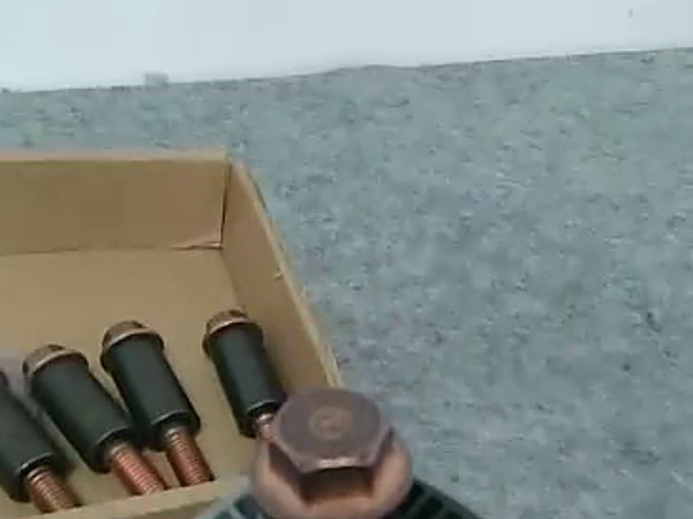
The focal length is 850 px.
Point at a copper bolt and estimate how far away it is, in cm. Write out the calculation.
Position in the image: (333, 455)
Edge pixels: (267, 510), (385, 421)
Size in pixels = √((385 - 267)² + (510 - 421)²) = 148 px
True size ≈ 2.0 cm
Depth = focal length · true size / size in pixels = 850 · 2.0 / 148 = 11.5 cm
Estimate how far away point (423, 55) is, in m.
0.543
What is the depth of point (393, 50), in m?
0.530
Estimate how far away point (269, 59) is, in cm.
49.4
